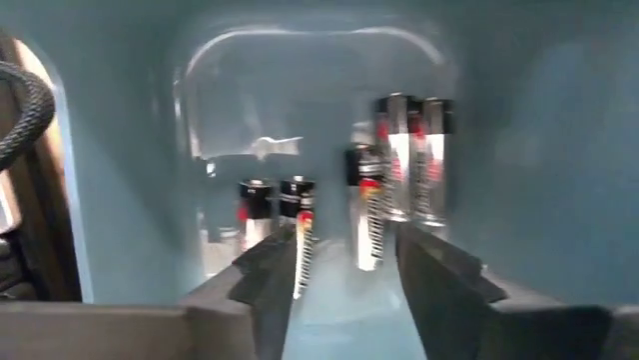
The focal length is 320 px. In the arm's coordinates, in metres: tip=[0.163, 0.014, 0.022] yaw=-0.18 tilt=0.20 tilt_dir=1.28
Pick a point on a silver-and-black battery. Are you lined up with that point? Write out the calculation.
Silver-and-black battery: at (256, 190)
Going straight down, the gripper lands at: (342, 212)
Error right in the image ≈ -0.037 m
Error up in the image ≈ 0.012 m
Image right, in the arm's axes = (cos(yaw), sin(yaw)) = (cos(-0.18), sin(-0.18)) = (0.984, -0.179)
Image up, in the arm's axes = (-sin(yaw), cos(yaw)) = (0.179, 0.984)
Move = error right × image right + error up × image up = -0.037 × (0.984, -0.179) + 0.012 × (0.179, 0.984) = (-0.034, 0.018) m
Target = tip + move = (0.163, 0.014) + (-0.034, 0.018) = (0.129, 0.032) m
Distance to move = √((-0.034)² + 0.018²) = 0.038 m
Lined up (within 0.02 m)? 0.038 ≥ 0.02, so no
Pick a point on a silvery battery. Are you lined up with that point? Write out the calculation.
Silvery battery: at (364, 169)
Going straight down, the gripper lands at: (342, 212)
Error right in the image ≈ 0.008 m
Error up in the image ≈ 0.021 m
Image right, in the arm's axes = (cos(yaw), sin(yaw)) = (cos(-0.18), sin(-0.18)) = (0.984, -0.179)
Image up, in the arm's axes = (-sin(yaw), cos(yaw)) = (0.179, 0.984)
Move = error right × image right + error up × image up = 0.008 × (0.984, -0.179) + 0.021 × (0.179, 0.984) = (0.012, 0.019) m
Target = tip + move = (0.163, 0.014) + (0.012, 0.019) = (0.175, 0.033) m
Distance to move = √(0.012² + 0.019²) = 0.022 m
Lined up (within 0.02 m)? 0.022 ≥ 0.02, so no
